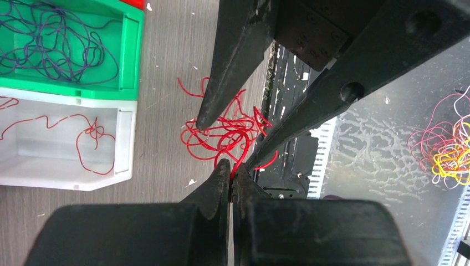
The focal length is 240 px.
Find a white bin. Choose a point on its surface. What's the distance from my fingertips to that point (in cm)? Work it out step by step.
Where the fingertips would meet: pixel (230, 163), depth: about 14.9 cm
White bin: pixel (40, 162), depth: about 34.7 cm
Forward = object depth - fingertip depth = 34.7 - 14.9 = 19.8 cm
Right of the fingertips: about -28.3 cm
Down from the fingertips: about 2.3 cm
Total distance = sqrt(forward^2 + right^2 + down^2) = sqrt(19.8^2 + (-28.3)^2 + 2.3^2) = 34.6 cm
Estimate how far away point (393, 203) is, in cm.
49.2
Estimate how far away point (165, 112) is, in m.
0.382
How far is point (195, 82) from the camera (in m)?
0.379
